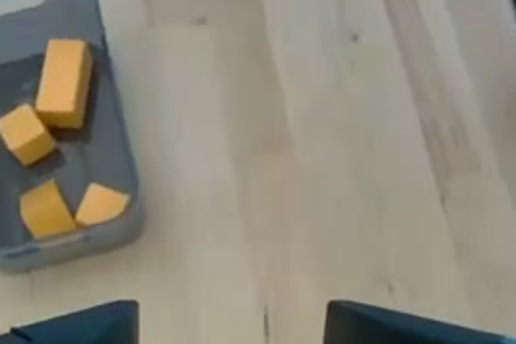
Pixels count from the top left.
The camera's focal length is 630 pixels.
Question: Estimate the orange block seen at x=68, y=57's real width, not how big it looks in the image.
Answer: 35 millimetres

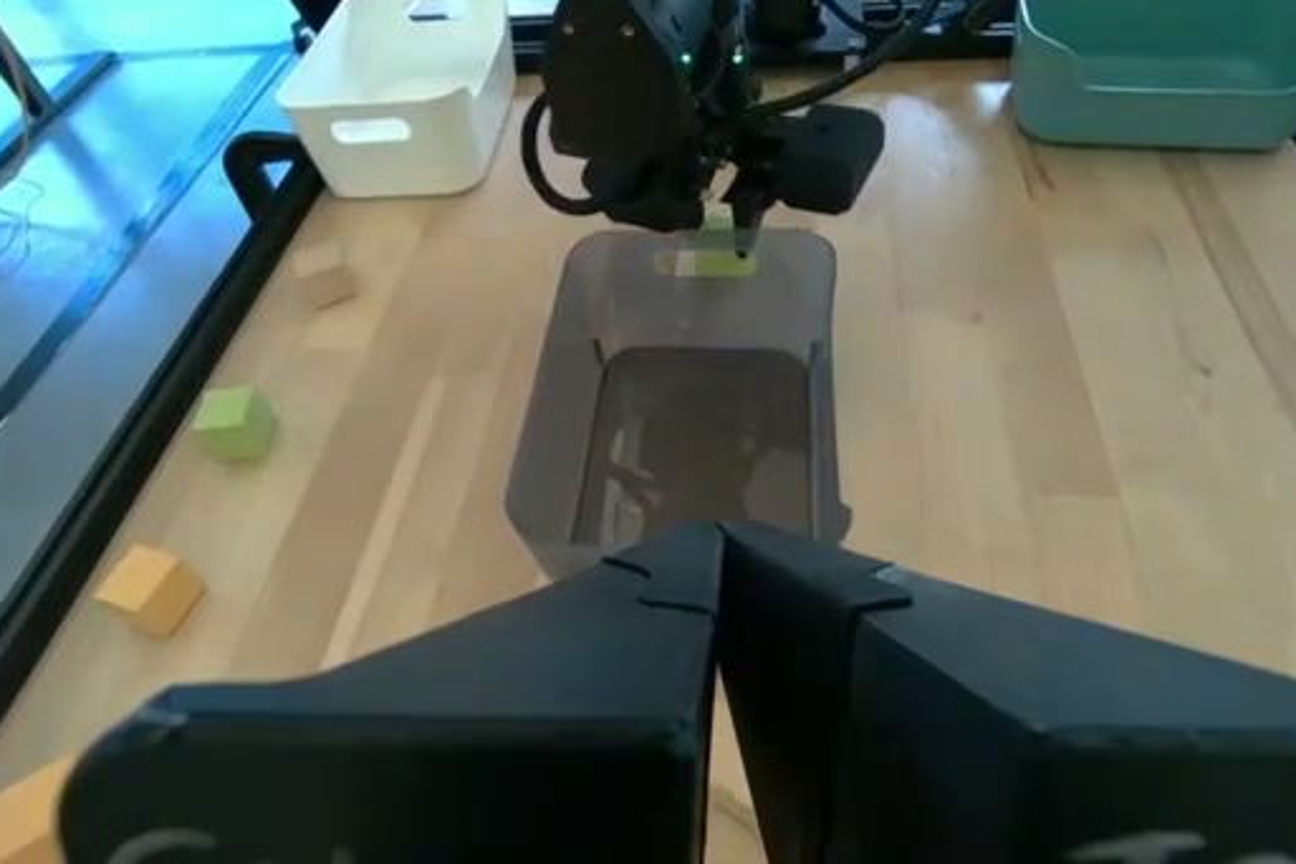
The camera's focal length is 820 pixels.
Question: Estimate the small orange block seen at x=155, y=587's real width, not how big it looks in the image.
Answer: 39 millimetres

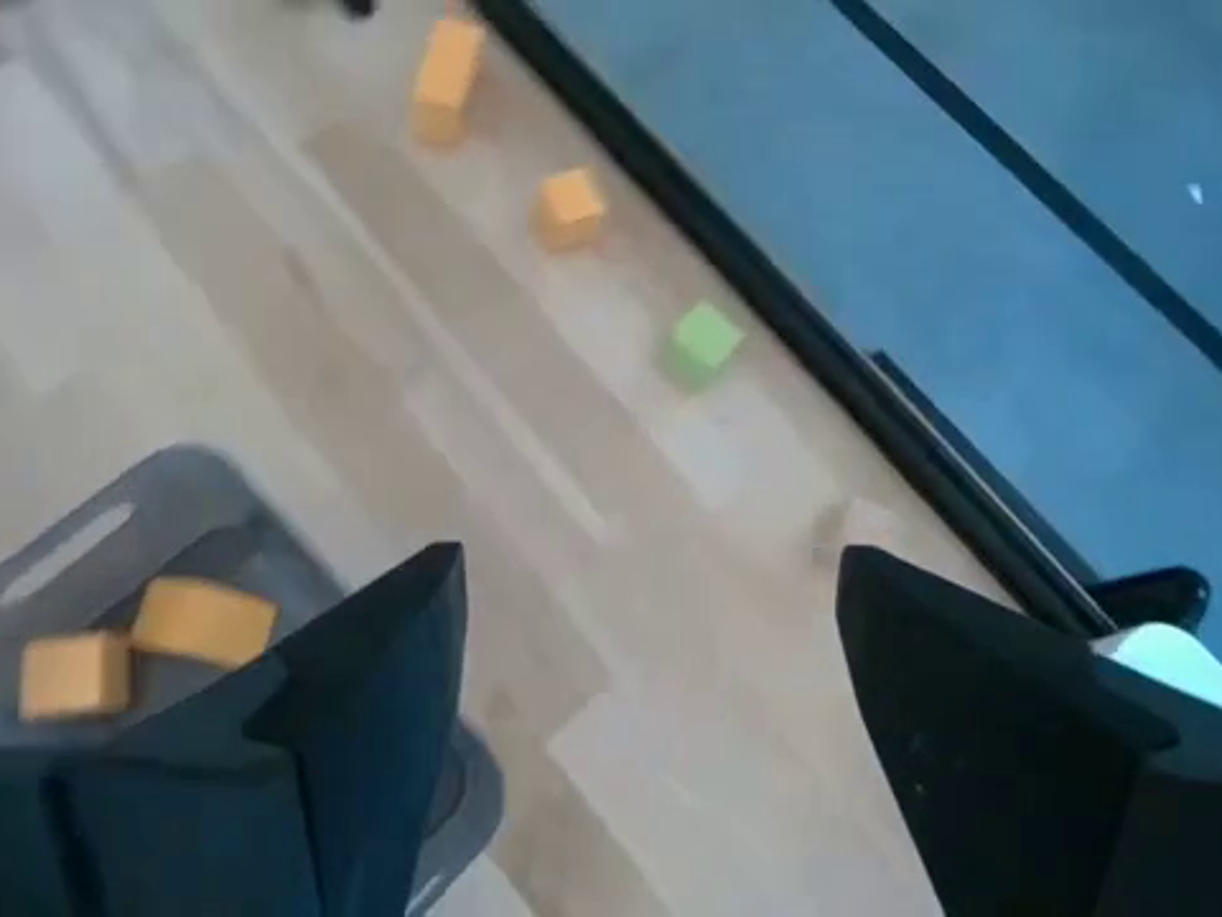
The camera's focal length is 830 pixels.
Question: Estimate the plain tan block seen at x=571, y=207's real width, not how big it looks in the image.
Answer: 40 millimetres

